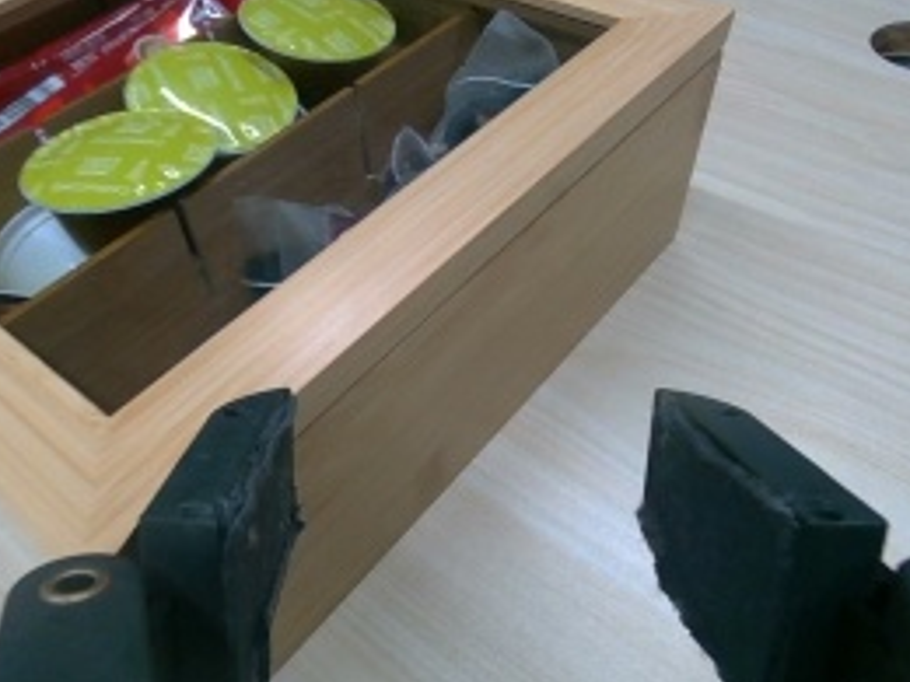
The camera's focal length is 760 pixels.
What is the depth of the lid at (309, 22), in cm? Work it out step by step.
Physical span ~ 5.1 cm
Opposite edges: (243, 22), (393, 22)
Span in pixels = 393 - 243 = 150 px
Distance from the camera = focal length * physical span / span in pixels = 760 * 5.1 / 150 = 25.8 cm
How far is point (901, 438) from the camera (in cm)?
22.7
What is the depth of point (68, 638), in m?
0.059
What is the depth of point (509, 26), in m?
0.236
